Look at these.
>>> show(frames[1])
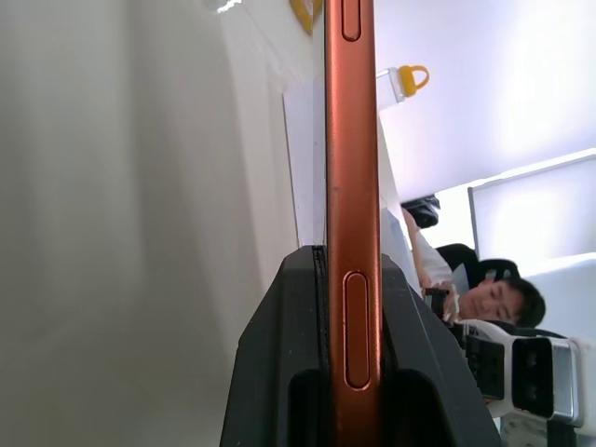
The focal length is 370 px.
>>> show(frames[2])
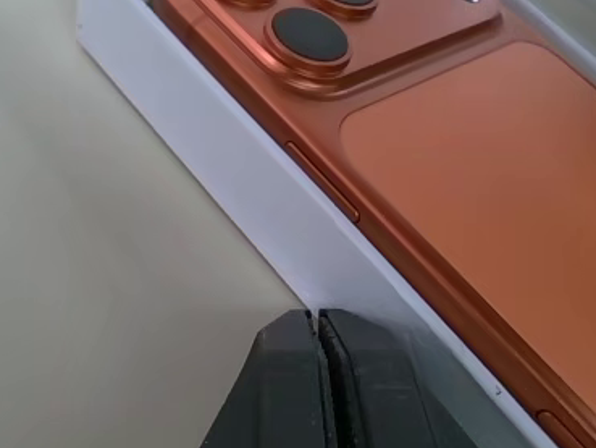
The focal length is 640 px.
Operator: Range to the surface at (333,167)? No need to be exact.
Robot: ~4 inches.
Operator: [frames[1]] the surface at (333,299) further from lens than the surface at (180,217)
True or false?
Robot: False.
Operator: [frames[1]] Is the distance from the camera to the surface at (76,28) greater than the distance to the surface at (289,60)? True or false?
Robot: False.
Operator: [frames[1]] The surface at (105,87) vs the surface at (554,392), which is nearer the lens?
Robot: The surface at (105,87).
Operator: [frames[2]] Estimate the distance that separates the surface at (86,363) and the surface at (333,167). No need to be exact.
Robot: ~2 inches.
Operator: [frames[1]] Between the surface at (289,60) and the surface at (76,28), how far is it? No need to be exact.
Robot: ~8 inches.
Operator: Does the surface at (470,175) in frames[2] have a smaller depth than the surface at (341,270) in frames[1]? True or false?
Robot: False.
